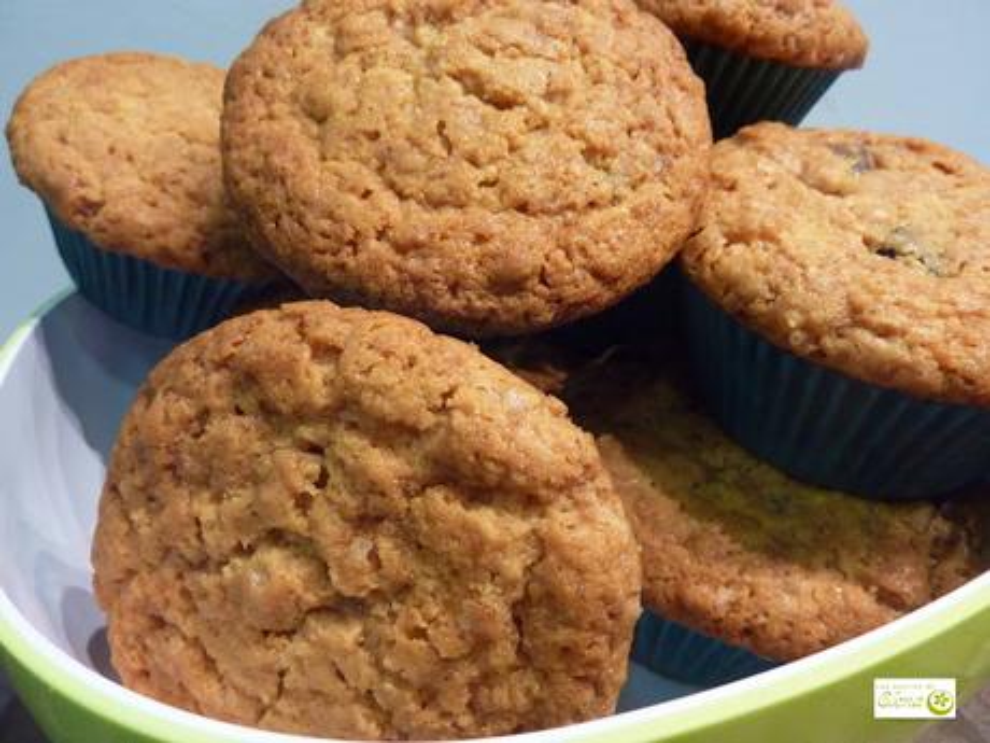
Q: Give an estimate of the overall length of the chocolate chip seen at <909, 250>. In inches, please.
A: 0.5
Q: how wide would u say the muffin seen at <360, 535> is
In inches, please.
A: 3.0
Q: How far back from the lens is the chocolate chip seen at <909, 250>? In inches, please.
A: 11.0
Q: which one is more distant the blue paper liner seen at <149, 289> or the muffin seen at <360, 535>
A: blue paper liner
